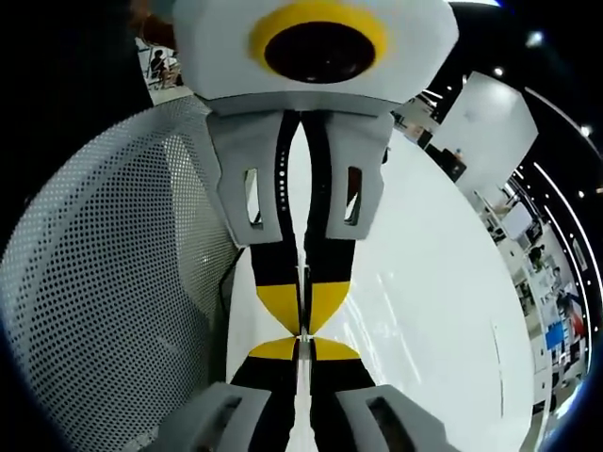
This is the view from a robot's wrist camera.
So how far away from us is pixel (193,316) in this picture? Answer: approximately 15.4 centimeters
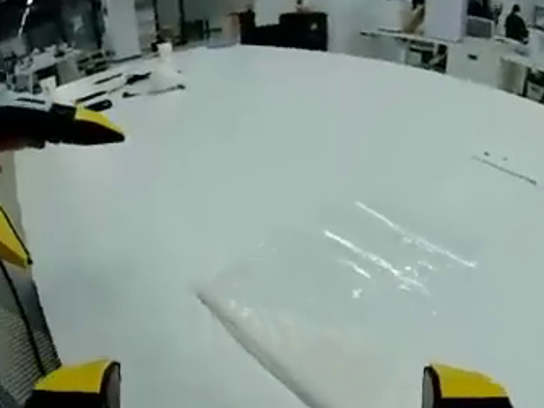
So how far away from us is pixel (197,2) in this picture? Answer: approximately 479.3 centimeters
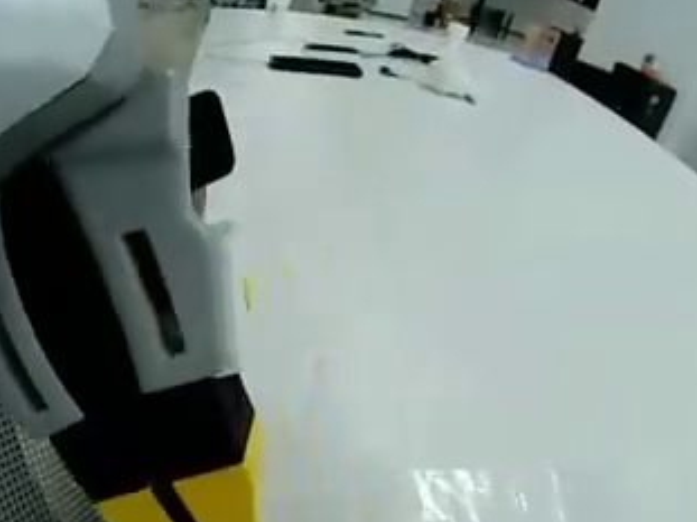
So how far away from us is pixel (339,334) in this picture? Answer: approximately 29.5 centimeters
